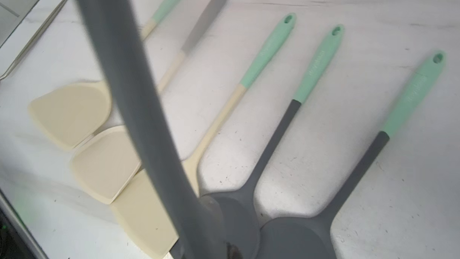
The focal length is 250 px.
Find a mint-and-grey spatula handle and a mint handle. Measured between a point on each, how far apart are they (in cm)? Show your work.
Mint-and-grey spatula handle: at (422, 81), depth: about 28.0 cm
Mint handle: at (276, 39), depth: about 32.5 cm
Difference in the image plane: about 16.1 cm
Depth difference = 32.5 - 28.0 = 4.5 cm
Distance = sqrt(difference in the image plane^2 + depth difference^2) = sqrt(16.1^2 + 4.5^2) = 16.7 cm
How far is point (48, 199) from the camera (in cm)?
35.3
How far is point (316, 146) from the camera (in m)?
0.294
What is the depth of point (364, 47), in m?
0.306
